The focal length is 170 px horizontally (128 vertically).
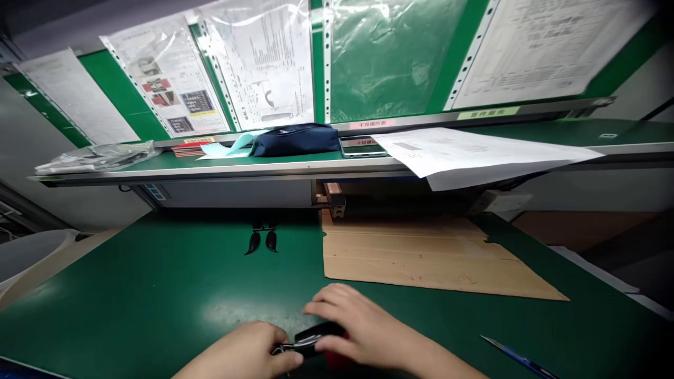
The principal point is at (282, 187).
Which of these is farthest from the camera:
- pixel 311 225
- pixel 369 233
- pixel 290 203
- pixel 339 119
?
pixel 290 203

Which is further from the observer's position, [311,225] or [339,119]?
[311,225]

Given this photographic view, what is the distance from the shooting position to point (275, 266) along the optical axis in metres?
0.519

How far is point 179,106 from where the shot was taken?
47.3 centimetres

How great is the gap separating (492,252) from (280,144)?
735 mm

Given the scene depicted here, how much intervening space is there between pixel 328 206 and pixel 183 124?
67.9 centimetres

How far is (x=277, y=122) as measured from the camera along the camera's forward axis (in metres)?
0.464

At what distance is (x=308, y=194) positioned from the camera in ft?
2.417

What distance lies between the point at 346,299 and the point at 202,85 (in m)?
0.679

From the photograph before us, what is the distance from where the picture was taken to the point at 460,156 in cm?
26.5

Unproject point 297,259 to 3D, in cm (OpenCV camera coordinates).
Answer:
(4.7, 30.1, 52.3)

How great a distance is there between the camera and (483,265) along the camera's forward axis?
448 millimetres

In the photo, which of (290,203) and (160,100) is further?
(290,203)

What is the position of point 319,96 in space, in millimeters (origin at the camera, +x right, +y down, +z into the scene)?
(90, -295, 404)

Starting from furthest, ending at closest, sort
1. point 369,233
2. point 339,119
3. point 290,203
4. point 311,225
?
point 290,203, point 311,225, point 369,233, point 339,119

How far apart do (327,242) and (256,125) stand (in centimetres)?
54.1

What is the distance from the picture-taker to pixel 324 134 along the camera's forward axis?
342 millimetres

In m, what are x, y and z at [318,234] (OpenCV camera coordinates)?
(0.133, 0.224, 0.604)

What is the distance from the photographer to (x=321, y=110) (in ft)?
1.391

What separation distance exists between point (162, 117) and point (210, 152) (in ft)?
0.722

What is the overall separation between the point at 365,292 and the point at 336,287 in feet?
0.688

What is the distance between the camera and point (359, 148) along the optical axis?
48.8 cm
